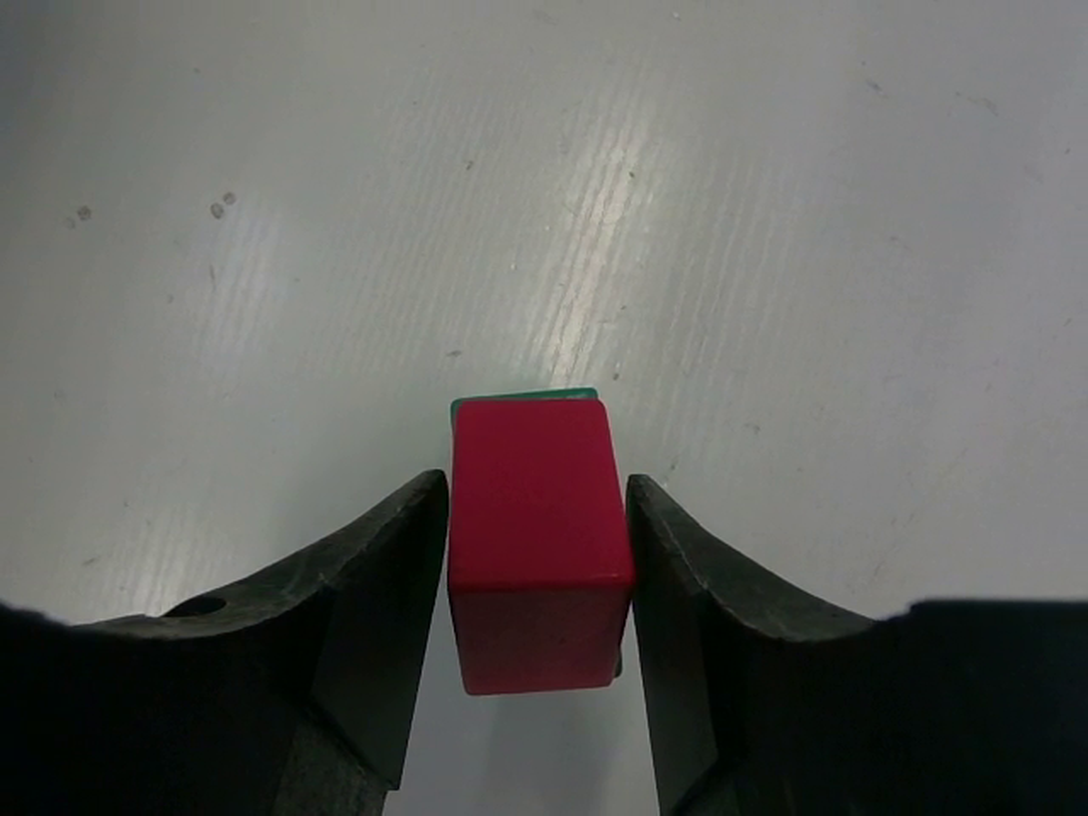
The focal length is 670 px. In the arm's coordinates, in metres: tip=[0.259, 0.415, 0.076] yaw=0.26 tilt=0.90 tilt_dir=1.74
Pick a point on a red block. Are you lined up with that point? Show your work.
Red block: at (541, 568)
Going straight down, the gripper lands at: (532, 488)
Offset right in the image ≈ -0.001 m
Offset up in the image ≈ -0.008 m
Image right, in the arm's axes = (cos(yaw), sin(yaw)) = (cos(0.26), sin(0.26)) = (0.966, 0.257)
Image up, in the arm's axes = (-sin(yaw), cos(yaw)) = (-0.257, 0.966)
Move = offset right * image right + offset up * image up = -0.001 * (0.966, 0.257) + (-0.008) * (-0.257, 0.966) = (0.001, -0.008) m
Goal = tip + move = (0.259, 0.415) + (0.001, -0.008) = (0.260, 0.407) m
Distance to move = sqrt(0.001^2 + (-0.008)^2) = 0.008 m
Lined up (within 0.02 m)? 0.008 < 0.02, so yes
